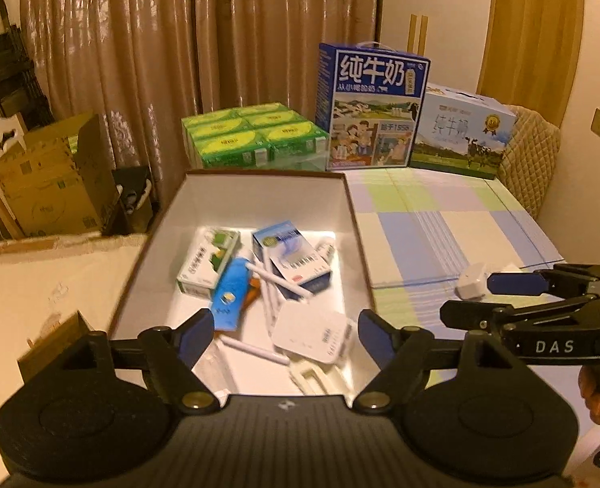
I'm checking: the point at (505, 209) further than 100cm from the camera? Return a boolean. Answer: false
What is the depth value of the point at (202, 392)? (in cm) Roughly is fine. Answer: 6cm
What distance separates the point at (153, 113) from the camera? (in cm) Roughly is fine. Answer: 134cm
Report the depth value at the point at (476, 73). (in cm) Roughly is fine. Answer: 66cm
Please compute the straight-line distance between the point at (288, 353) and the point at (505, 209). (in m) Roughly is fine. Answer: 0.62m
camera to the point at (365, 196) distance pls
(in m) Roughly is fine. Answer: 0.60m
